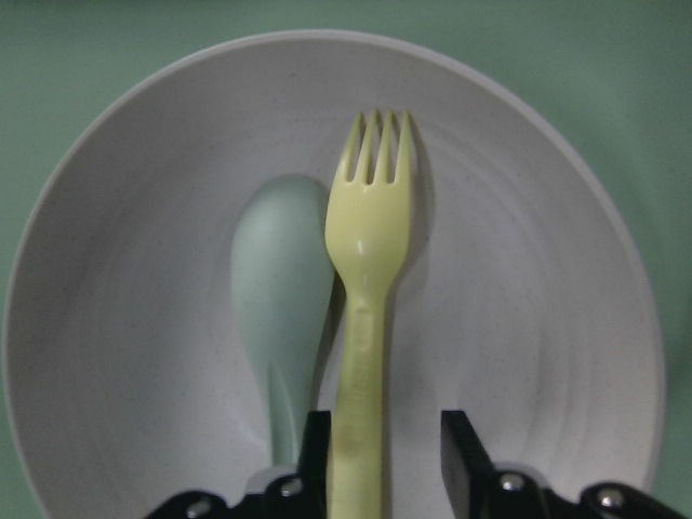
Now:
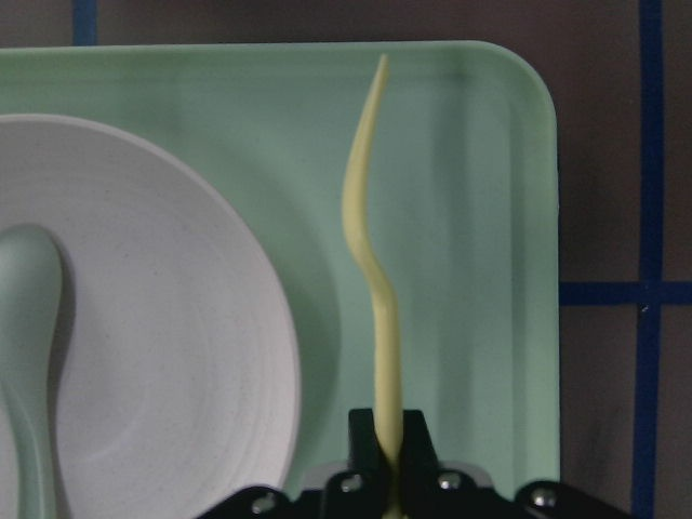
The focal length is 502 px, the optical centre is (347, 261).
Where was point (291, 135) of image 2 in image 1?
[636, 88]
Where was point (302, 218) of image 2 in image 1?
[635, 202]
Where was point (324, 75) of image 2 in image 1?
out of view
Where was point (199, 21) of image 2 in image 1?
out of view
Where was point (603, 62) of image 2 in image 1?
out of view
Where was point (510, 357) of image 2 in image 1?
out of view
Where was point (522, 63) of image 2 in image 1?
out of view
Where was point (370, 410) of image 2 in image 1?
on the gripper
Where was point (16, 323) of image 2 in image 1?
[275, 293]
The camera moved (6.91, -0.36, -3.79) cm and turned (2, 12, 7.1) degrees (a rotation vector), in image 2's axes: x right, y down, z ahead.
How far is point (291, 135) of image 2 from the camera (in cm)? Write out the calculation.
In image 1: (636, 88)
Lens distortion: small
With the camera's turn undone = (636, 88) rotated by (-2, -12, -7.1) degrees = (488, 96)
Parallax in x = 488 - 291 = 197 px
Pixels from centre = 488 - 347 = 141 px
Depth = (focal length × move right - pixels from centre × move ahead) / parallax = (502 × 6.91 - 141 × (-3.79)) / 197 = (3468.82 - (-534.39)) / 197 = 4003.21 / 197 = 20.3 cm
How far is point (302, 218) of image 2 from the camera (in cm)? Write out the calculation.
In image 1: (635, 202)
Lens distortion: small
With the camera's turn undone = (635, 202) rotated by (-2, -12, -7.1) degrees = (501, 198)
Parallax in x = 501 - 302 = 199 px
Pixels from centre = 501 - 347 = 154 px
Depth = (focal length × move right - pixels from centre × move ahead) / parallax = (502 × 6.91 - 154 × (-3.79)) / 199 = (3468.82 - (-583.66)) / 199 = 4052.48 / 199 = 20.4 cm
